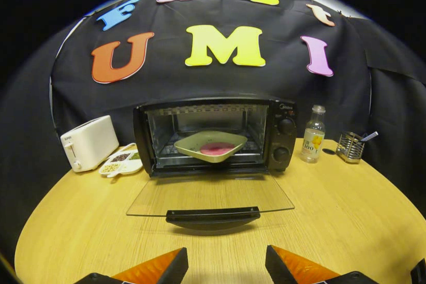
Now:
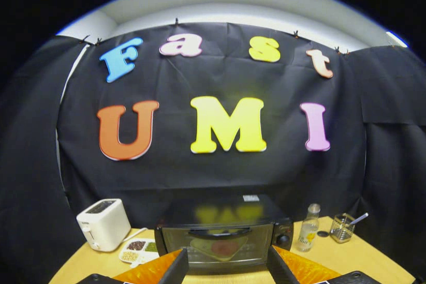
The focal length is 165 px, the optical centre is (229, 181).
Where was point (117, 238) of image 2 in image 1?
[101, 155]
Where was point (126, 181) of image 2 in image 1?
[116, 100]
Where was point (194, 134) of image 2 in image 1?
[189, 52]
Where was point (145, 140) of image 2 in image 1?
[138, 62]
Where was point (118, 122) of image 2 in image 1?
[112, 53]
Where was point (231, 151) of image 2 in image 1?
[227, 64]
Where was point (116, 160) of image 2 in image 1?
[107, 83]
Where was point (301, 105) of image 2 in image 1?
[302, 37]
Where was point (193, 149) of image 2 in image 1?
[188, 63]
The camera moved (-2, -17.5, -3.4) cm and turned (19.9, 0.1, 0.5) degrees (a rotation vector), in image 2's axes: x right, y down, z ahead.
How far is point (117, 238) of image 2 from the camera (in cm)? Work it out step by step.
Same point in image 1: (101, 155)
Lens distortion: too large to triangulate
Depth ≈ 44.9 cm
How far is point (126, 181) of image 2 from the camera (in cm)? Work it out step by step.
Same point in image 1: (116, 100)
Lens distortion: too large to triangulate
Depth ≈ 61.1 cm
